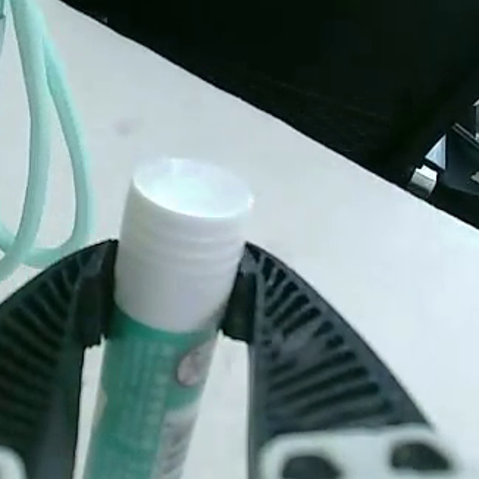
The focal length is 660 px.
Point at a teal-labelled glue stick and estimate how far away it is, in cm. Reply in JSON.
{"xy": [182, 238], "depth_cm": 11.4}
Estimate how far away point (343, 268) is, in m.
0.387
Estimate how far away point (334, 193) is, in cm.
45.1
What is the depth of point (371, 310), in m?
0.367
